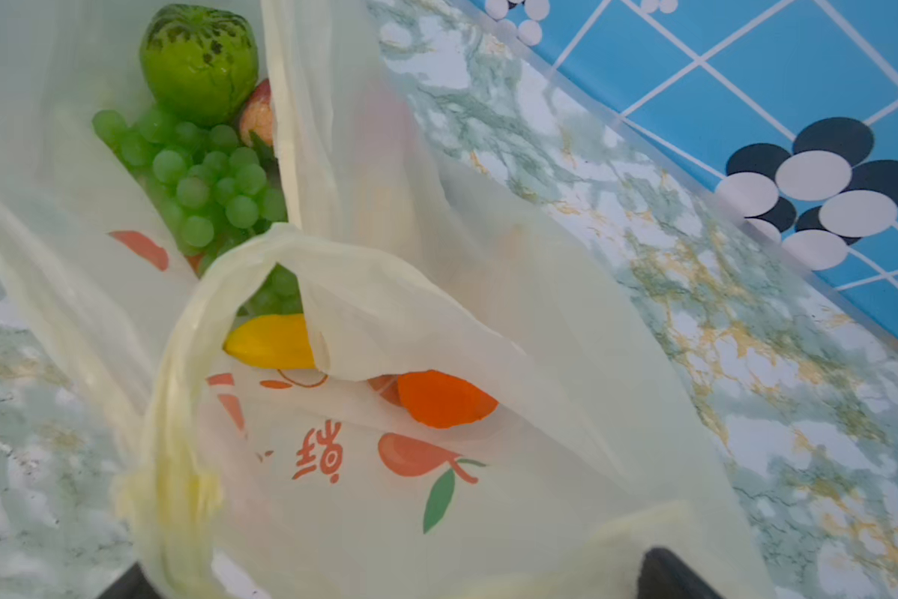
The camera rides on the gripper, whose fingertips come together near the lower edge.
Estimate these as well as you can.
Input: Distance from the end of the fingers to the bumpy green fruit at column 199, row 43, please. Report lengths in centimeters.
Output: ~30.6 cm
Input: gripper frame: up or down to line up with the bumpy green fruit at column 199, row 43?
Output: up
